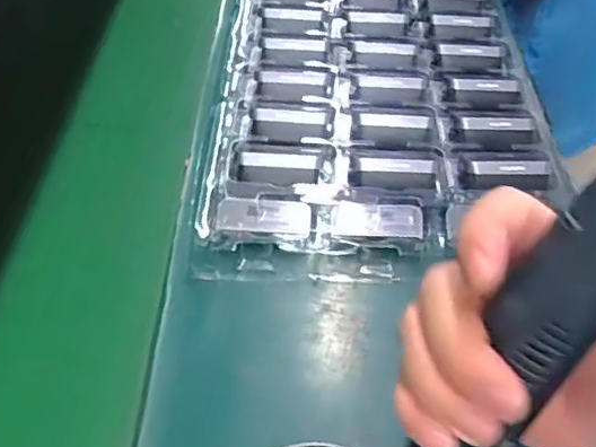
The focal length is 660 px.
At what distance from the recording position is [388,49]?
662 millimetres

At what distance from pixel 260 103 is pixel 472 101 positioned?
201 millimetres

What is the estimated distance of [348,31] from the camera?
705 millimetres

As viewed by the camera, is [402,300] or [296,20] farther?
[296,20]

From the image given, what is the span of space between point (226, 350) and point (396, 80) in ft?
0.989

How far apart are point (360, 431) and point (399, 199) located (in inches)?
7.28

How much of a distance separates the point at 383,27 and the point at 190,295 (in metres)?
0.371

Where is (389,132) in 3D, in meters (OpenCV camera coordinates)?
(0.082, -0.081, 0.578)

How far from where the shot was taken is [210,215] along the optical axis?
1.777 feet

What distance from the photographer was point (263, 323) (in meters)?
0.506

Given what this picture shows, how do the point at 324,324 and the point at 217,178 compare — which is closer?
the point at 324,324

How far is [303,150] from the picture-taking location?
56.5 cm

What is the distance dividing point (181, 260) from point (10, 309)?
0.652ft

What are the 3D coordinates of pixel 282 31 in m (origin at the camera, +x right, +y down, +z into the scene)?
(-0.016, -0.206, 0.696)

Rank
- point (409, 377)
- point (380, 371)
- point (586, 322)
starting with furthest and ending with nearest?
1. point (380, 371)
2. point (409, 377)
3. point (586, 322)

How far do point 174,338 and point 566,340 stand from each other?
13.11 inches

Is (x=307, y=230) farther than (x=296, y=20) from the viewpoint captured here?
No

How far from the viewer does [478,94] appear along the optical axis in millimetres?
615

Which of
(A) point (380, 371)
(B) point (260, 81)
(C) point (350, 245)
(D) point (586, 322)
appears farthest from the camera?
(B) point (260, 81)

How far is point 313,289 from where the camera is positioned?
1.712 ft

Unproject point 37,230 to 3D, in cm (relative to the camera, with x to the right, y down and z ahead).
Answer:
(-24.5, 0.6, 63.8)

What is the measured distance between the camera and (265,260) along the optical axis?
529 mm

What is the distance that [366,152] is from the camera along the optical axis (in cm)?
56.3
